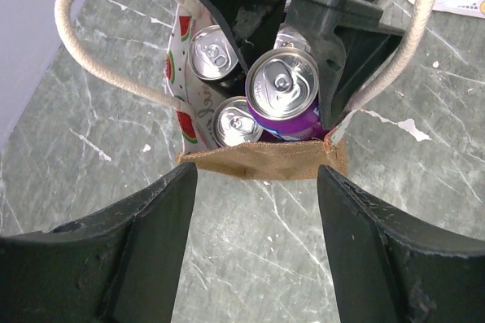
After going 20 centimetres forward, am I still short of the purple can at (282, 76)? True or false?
False
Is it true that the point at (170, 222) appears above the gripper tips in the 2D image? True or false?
False
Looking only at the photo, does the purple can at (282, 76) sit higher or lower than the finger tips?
Higher
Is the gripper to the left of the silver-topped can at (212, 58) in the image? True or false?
False
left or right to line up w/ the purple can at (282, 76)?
Right
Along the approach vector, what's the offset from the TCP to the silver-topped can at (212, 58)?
156 millimetres
